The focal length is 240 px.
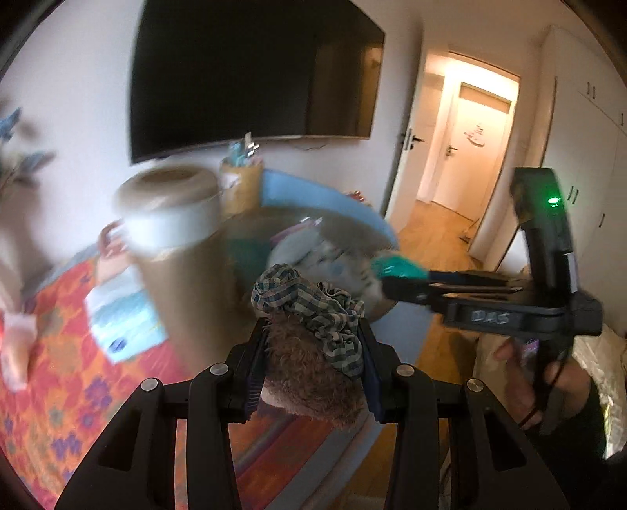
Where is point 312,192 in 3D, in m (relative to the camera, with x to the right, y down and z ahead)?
(0.004, -0.156, 0.521)

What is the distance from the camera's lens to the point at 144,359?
208mm

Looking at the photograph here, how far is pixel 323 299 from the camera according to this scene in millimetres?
110

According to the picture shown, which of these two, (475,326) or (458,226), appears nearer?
(475,326)

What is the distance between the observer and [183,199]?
100 millimetres

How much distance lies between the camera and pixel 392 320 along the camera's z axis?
32.2cm

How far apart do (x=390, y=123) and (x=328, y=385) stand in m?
1.631

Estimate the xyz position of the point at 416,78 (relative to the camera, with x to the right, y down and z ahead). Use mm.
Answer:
(791, -1373, 1280)

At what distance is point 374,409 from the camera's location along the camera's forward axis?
0.066 m

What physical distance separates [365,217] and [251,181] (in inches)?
9.50

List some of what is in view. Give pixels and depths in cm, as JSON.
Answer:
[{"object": "checked cloth", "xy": [314, 303], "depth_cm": 10.6}, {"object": "tall cardboard tube", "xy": [183, 274], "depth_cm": 12.1}, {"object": "brown plush toy", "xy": [305, 368], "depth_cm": 9.0}]

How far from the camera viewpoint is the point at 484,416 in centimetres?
4.7

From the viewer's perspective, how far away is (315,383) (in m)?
0.088

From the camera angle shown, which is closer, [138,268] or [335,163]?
[138,268]

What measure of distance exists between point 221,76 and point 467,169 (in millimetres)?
3863

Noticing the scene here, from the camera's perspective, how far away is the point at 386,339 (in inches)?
11.49

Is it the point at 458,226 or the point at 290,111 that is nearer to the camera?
the point at 290,111

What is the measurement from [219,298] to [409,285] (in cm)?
13.3
